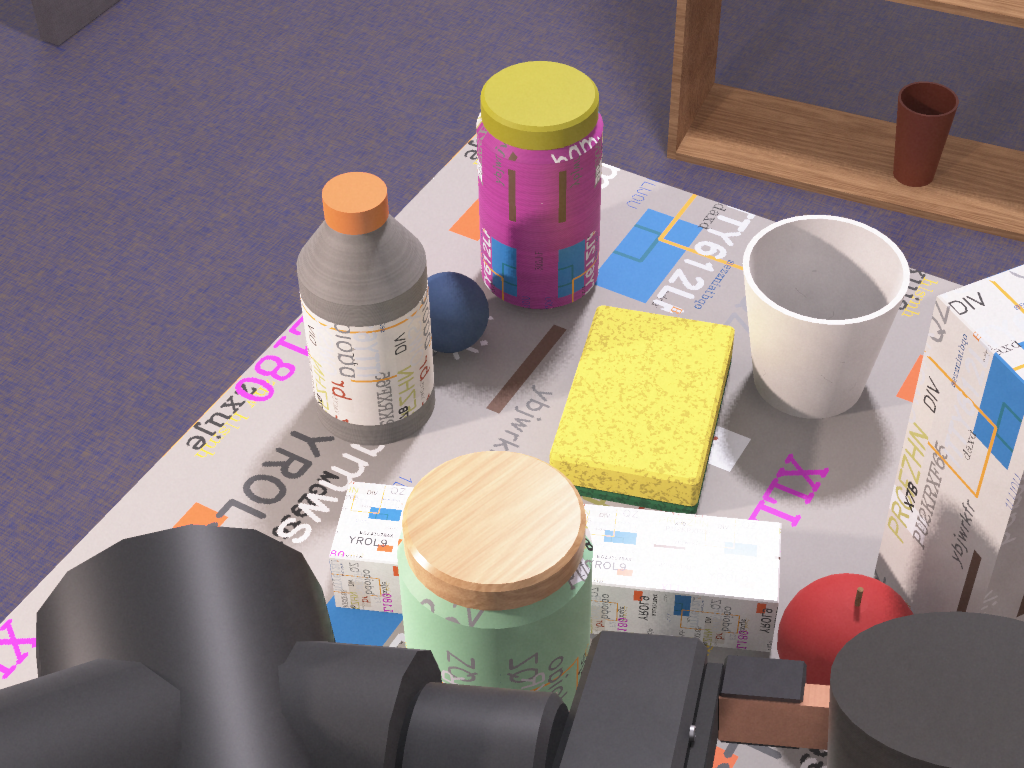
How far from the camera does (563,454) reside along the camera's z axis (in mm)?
810

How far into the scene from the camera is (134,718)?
0.478 meters

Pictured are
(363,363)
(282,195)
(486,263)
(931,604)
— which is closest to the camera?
(931,604)

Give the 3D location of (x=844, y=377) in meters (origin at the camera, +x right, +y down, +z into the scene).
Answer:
(0.165, -0.003, 0.834)

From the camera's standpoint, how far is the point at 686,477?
799mm

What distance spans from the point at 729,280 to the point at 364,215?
0.254m

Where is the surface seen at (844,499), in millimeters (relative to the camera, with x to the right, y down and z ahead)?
(162, 56, 822)

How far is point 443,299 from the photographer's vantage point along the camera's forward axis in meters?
0.868

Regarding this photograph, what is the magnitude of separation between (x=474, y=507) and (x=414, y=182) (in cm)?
149.6

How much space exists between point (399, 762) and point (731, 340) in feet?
1.374

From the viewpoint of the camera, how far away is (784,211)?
2045mm

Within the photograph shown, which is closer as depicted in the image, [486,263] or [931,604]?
[931,604]

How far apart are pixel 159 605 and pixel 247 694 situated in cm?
4.3

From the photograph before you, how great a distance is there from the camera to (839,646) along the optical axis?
0.699m

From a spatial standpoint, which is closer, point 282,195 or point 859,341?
point 859,341

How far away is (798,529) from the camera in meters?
0.809

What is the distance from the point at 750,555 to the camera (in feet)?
2.460

